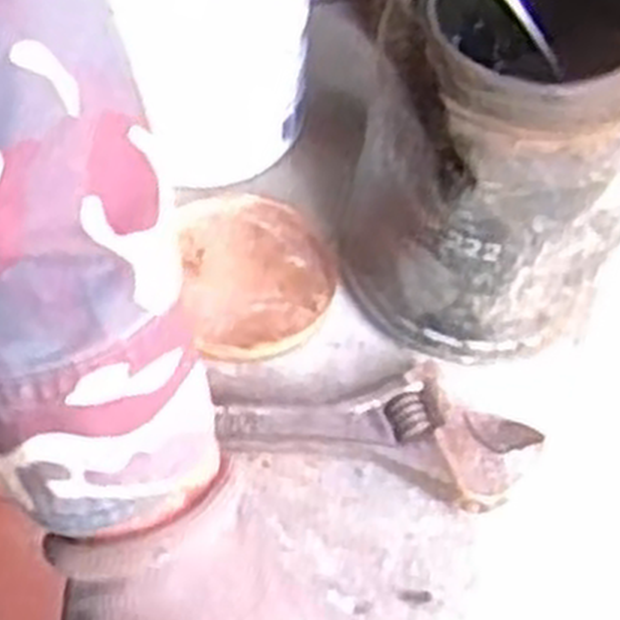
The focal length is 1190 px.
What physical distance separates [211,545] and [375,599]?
175 millimetres

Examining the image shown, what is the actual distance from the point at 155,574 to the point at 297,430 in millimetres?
214

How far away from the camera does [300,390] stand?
0.586 meters

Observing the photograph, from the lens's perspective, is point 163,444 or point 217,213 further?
point 217,213

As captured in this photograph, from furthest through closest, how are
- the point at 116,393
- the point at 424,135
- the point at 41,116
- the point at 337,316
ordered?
the point at 337,316
the point at 424,135
the point at 116,393
the point at 41,116

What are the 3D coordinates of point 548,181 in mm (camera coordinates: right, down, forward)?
(96, -52, 486)

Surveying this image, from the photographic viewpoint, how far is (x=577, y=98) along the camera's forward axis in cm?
47.2

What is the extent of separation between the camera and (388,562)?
54.3cm

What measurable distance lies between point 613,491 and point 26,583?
26.8 cm

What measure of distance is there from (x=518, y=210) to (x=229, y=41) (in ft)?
0.611

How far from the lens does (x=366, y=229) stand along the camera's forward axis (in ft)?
1.915

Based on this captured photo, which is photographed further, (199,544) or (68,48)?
(199,544)

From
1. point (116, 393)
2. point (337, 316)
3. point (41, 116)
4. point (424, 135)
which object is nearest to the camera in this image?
point (41, 116)

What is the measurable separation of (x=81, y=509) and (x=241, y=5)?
310 millimetres

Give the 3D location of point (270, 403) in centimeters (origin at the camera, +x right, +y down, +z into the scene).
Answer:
(-1.9, 4.5, 57.6)

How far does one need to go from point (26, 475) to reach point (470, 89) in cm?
23.6

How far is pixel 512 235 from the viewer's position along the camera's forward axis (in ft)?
1.669

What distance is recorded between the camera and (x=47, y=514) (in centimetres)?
36.1

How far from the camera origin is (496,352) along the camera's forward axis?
584mm

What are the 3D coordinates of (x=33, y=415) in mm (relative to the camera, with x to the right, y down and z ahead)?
(-81, 31, 345)

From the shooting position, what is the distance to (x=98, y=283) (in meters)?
0.335

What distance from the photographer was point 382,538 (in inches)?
21.64

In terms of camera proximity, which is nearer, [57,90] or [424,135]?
[57,90]
